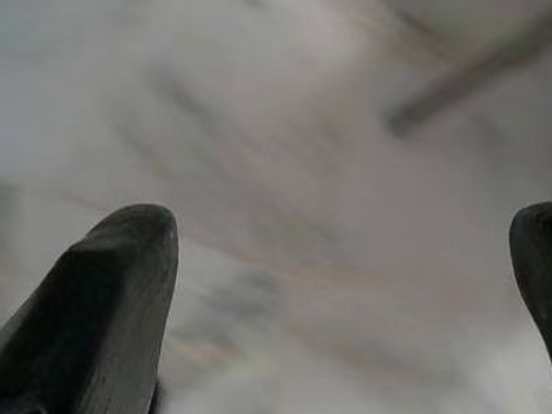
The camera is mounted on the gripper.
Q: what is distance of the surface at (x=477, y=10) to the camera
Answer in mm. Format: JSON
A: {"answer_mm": 839}
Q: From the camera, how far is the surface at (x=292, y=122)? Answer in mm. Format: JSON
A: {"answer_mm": 781}
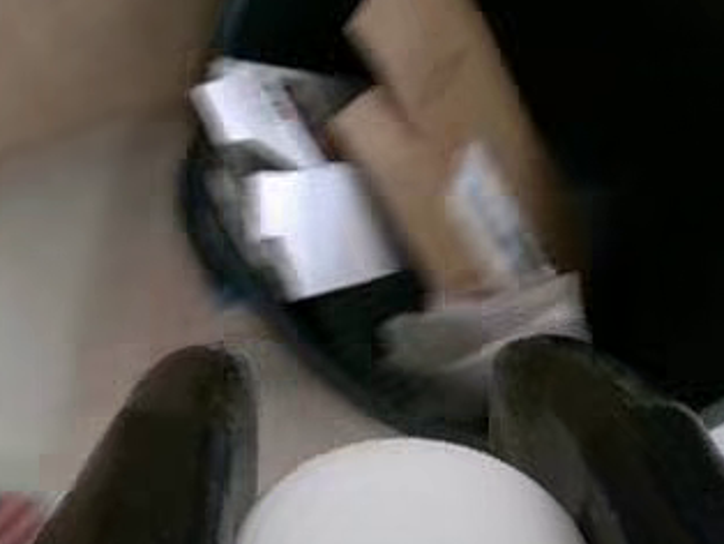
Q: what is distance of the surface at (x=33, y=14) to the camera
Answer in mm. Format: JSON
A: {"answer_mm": 471}
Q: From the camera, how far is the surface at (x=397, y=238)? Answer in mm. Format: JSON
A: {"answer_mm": 503}
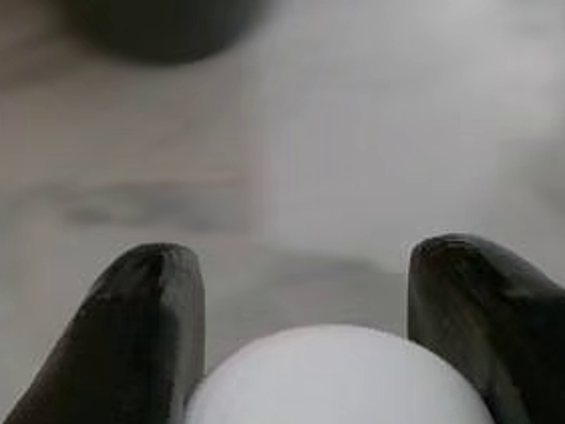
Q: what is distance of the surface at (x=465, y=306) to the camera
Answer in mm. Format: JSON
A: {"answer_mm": 78}
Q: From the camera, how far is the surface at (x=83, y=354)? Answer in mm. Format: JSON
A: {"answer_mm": 67}
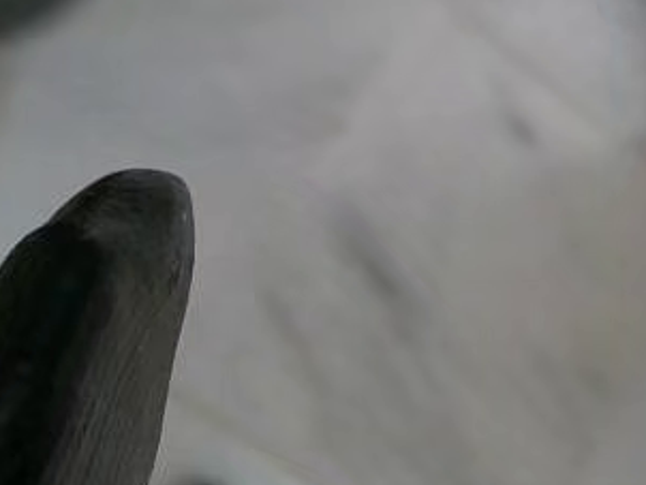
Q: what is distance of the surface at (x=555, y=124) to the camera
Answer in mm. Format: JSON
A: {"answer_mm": 742}
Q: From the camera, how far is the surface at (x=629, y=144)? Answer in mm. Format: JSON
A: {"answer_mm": 756}
